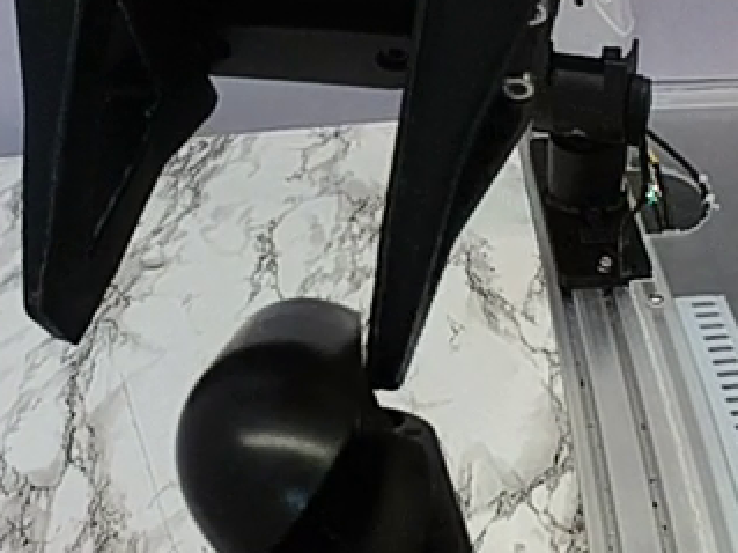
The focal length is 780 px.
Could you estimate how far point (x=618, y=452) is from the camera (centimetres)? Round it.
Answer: 43 cm
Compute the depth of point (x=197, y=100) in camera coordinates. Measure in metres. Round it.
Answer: 0.16 m
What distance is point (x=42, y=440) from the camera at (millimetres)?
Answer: 478 mm
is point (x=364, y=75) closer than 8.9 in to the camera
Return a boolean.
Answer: True
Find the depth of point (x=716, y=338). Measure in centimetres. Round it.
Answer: 48 cm
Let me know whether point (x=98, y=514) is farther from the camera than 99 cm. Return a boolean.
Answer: False
